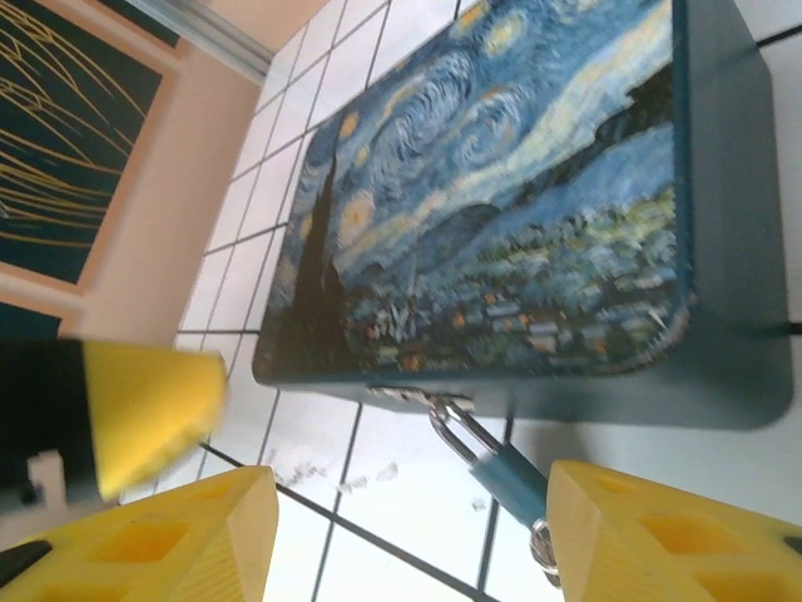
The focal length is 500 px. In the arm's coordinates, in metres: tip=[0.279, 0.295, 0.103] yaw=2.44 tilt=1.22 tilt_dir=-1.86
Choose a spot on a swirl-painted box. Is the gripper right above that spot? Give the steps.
Swirl-painted box: pixel (535, 228)
Where the gripper would land: (475, 501)
Error right in the image ~ 0.029 m
Error up in the image ~ 0.054 m
Image right, in the arm's axes = (cos(yaw), sin(yaw)) = (cos(2.44), sin(2.44)) = (-0.764, 0.645)
Image up, in the arm's axes = (-sin(yaw), cos(yaw)) = (-0.645, -0.764)
Move = error right * image right + error up * image up = 0.029 * (-0.764, 0.645) + 0.054 * (-0.645, -0.764) = (-0.057, -0.023) m
Goal = tip + move = (0.279, 0.295) + (-0.057, -0.023) = (0.222, 0.272) m
Distance to move = sqrt((-0.057)**2 + (-0.023)**2) = 0.061 m
Lined up (within 0.02 m)? 0.061 >= 0.02, so no
